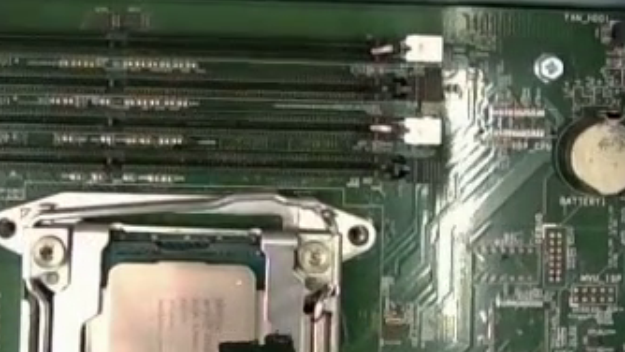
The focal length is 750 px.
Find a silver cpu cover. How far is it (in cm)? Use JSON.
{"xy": [120, 332], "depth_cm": 19.0}
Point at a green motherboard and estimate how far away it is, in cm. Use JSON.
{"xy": [511, 148], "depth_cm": 20.2}
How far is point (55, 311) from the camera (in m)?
0.19
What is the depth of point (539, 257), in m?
0.20
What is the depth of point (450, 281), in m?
0.20
